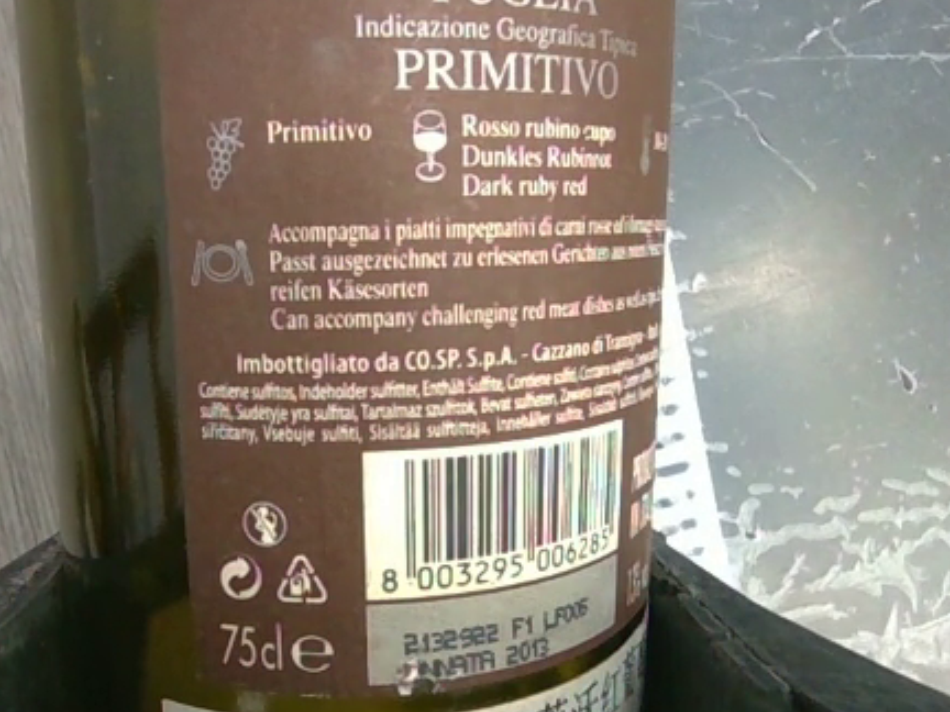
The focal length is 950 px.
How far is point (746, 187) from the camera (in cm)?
35.5
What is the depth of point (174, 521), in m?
0.089
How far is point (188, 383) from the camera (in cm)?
8.6
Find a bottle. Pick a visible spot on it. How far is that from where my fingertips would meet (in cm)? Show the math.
Where the fingertips would meet: pixel (359, 544), depth ≈ 14.9 cm
Bottle: pixel (346, 84), depth ≈ 7.8 cm
Ahead = object depth - fingertip depth = 7.8 - 14.9 = -7.1 cm
Right of the fingertips ≈ 0.0 cm
Down from the fingertips ≈ -4.6 cm
Total distance = √(ahead² + right² + down²) = √((-7.1)² + 0.0² + (-4.6)²) = 8.5 cm
